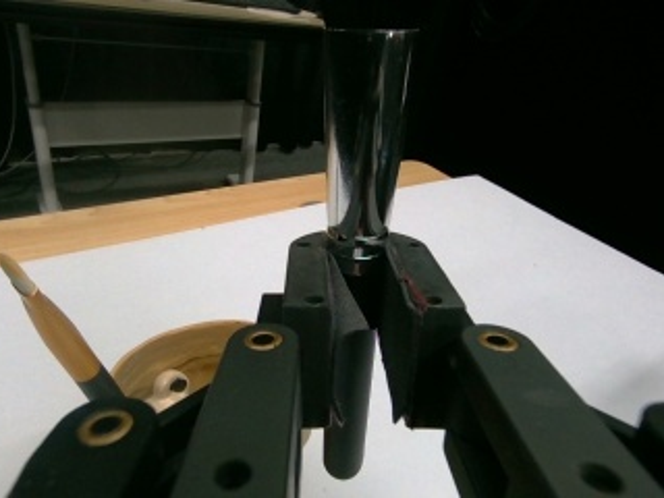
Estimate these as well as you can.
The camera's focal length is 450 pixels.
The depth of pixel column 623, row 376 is 0.33 m.
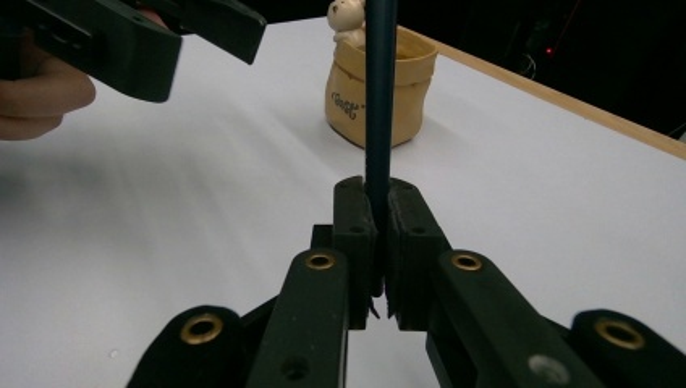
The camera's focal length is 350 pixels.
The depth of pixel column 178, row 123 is 0.30 m.
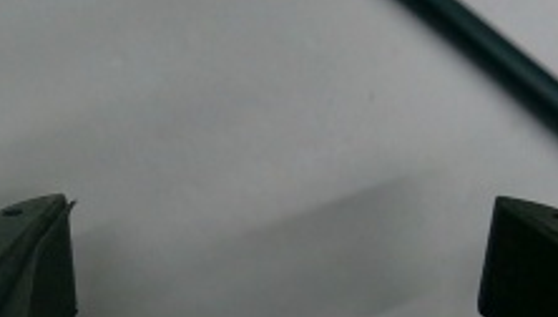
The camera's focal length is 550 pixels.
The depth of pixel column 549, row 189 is 0.12 m.
